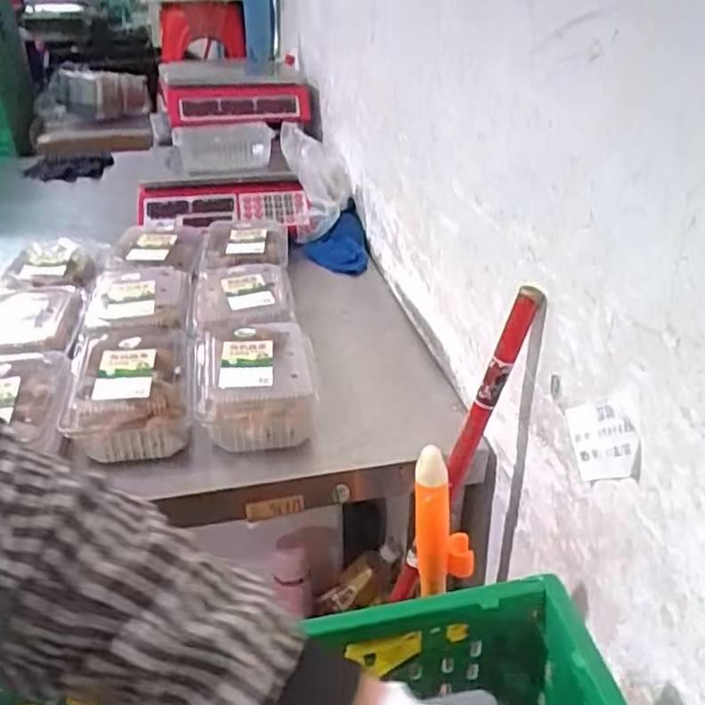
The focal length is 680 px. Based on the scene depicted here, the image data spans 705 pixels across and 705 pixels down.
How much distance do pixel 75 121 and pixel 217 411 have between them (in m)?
2.185

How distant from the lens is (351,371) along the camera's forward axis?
3.057 feet

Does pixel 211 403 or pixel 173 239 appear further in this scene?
pixel 173 239

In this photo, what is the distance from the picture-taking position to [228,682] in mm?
293

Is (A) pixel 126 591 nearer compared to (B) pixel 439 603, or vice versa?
(A) pixel 126 591

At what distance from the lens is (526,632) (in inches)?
17.19

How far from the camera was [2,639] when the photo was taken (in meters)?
0.289

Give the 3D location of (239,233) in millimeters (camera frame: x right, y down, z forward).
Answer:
(-179, -188, 1084)

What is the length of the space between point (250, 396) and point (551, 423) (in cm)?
29.6

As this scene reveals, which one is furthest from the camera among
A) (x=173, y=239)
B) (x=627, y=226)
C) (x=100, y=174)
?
(x=100, y=174)

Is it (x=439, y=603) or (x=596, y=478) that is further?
(x=596, y=478)

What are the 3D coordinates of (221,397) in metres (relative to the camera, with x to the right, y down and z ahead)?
(-0.133, 0.046, 0.695)

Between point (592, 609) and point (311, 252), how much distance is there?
0.757 meters

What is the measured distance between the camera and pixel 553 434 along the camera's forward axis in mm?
613

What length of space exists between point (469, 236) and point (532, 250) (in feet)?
0.505

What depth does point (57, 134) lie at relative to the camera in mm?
2549

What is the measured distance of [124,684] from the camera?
0.292 meters

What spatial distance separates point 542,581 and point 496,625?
0.132 feet

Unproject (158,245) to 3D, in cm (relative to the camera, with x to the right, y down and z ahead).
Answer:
(-29.2, -16.1, 102.5)

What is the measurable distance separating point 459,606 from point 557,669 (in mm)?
85

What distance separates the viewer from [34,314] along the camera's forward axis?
0.863 meters

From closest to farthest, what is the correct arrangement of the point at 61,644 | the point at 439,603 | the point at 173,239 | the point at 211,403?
the point at 61,644 → the point at 439,603 → the point at 211,403 → the point at 173,239

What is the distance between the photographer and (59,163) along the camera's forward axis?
1.698 m
